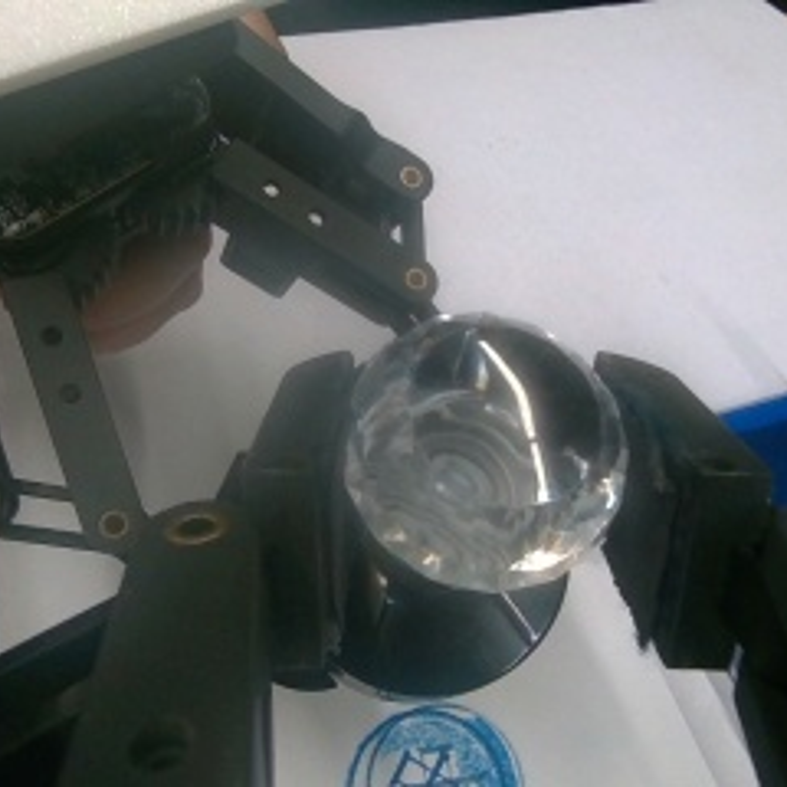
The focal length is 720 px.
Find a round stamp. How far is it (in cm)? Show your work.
Pixel: (437, 746)
Edges: (362, 746), (509, 746)
Size in pixels = 509 - 362 = 147 px
Physical size: about 3.8 cm
Distance = focal length * physical size / size in pixels = 720 * 3.8 / 147 = 18.6 cm
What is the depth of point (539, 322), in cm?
28.2
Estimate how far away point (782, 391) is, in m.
0.27
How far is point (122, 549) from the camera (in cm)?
12.0
